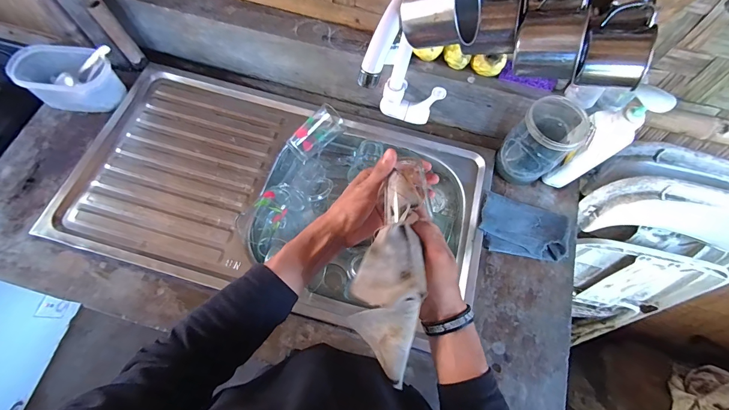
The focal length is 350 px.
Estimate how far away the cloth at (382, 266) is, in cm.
37.8
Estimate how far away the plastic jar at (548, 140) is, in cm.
62.3
